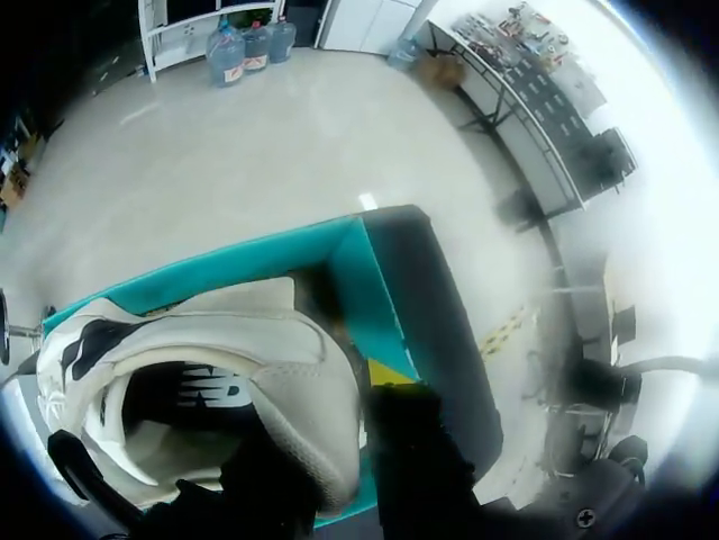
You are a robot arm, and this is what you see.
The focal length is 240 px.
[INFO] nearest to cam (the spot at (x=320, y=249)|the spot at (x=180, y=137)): The spot at (x=320, y=249)
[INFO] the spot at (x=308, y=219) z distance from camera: 119.8 cm
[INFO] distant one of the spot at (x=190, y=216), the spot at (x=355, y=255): The spot at (x=190, y=216)
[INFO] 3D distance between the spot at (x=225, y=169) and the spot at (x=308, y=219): 58.3 cm
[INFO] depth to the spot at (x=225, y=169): 111.2 cm
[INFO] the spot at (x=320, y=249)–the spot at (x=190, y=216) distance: 112.0 cm
